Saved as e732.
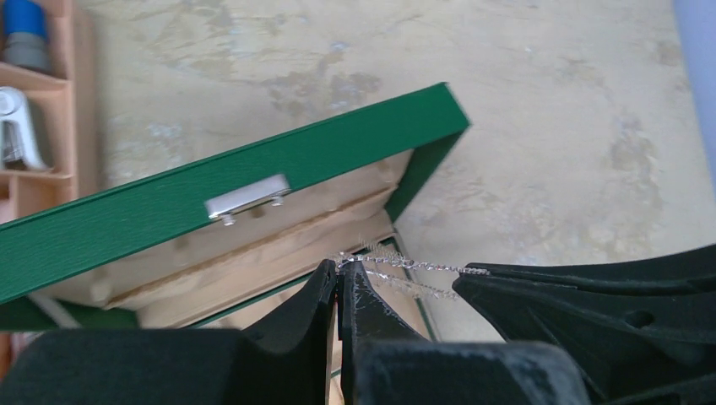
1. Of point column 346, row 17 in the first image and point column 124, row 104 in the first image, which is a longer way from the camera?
point column 346, row 17 in the first image
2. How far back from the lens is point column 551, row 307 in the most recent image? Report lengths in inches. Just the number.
6.3
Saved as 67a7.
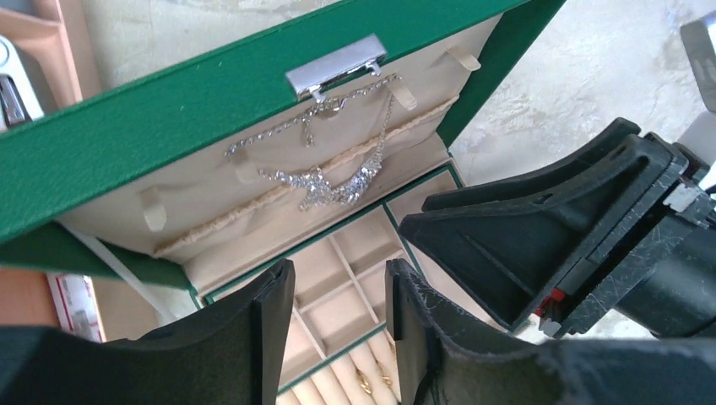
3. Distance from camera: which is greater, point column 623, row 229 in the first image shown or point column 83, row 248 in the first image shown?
point column 623, row 229 in the first image shown
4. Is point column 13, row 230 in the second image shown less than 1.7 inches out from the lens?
no
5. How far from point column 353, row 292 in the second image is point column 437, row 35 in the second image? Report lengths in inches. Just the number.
8.4
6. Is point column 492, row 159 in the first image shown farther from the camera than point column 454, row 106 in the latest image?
yes
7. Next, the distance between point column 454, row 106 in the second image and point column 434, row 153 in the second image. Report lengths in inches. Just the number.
1.9
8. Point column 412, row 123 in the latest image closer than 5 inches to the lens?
no
